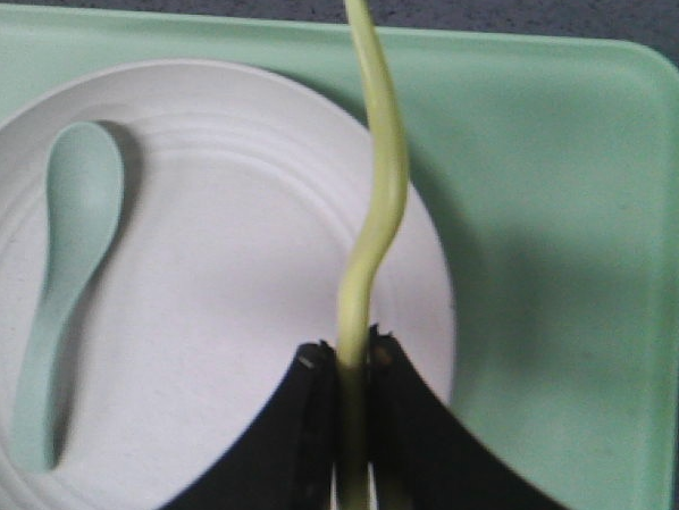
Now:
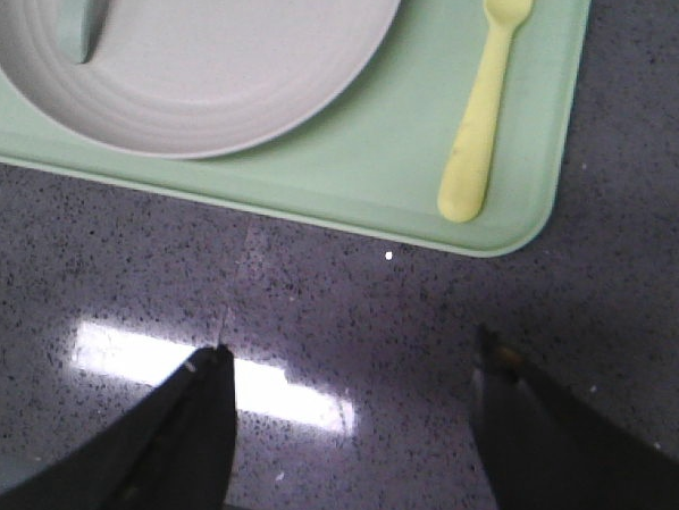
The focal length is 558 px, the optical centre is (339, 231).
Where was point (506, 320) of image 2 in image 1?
out of view
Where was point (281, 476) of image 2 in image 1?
out of view
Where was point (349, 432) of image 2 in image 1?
out of view
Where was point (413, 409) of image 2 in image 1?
out of view
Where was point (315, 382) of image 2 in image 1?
out of view
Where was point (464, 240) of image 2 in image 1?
out of view
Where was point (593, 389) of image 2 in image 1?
out of view
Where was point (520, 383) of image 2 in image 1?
on the gripper
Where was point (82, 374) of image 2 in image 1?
out of view
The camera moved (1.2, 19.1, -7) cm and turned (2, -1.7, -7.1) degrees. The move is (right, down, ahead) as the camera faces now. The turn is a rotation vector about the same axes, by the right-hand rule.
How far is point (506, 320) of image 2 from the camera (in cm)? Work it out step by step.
Match in image 1: out of view, so can't triangulate
Estimated depth ≈ 27.7 cm
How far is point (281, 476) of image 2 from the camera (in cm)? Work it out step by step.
Match in image 1: out of view, so can't triangulate
Estimated depth ≈ 27.3 cm
